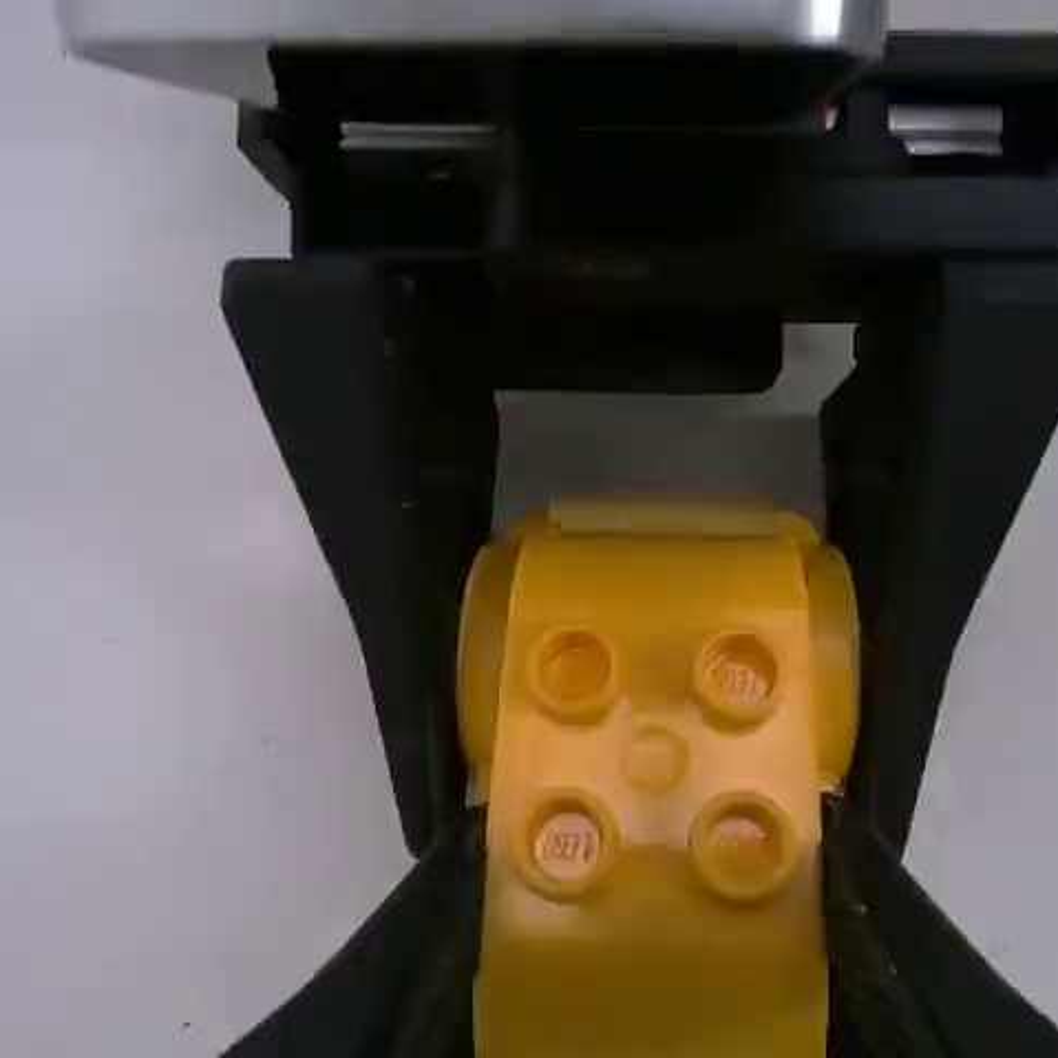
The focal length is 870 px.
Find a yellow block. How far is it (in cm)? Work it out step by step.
Position in the image: (659, 654)
Opposite edges: (475, 780), (840, 780)
Size in pixels = 840 - 475 = 365 px
Physical size ≈ 4.2 cm
Depth = focal length · physical size / size in pixels = 870 · 4.2 / 365 = 10.0 cm
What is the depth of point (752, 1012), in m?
0.079
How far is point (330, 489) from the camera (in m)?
0.099
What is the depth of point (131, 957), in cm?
12.8
